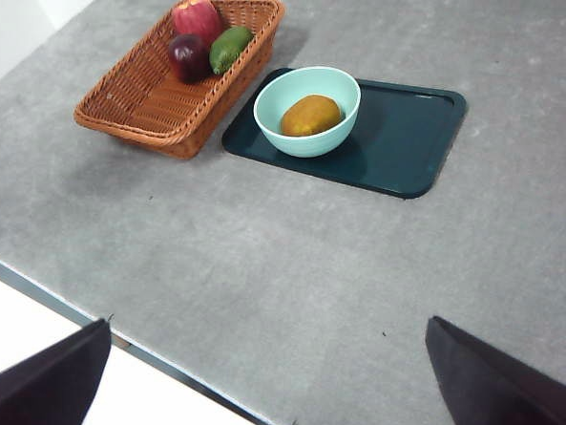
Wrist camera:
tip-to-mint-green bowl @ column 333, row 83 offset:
Right: 77 mm, then up: 47 mm, then forward: 430 mm.
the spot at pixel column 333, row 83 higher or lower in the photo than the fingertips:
Higher.
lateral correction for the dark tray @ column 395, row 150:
Right: 143 mm.
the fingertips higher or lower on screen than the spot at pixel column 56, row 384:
Higher.
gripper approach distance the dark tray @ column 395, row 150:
378 mm.
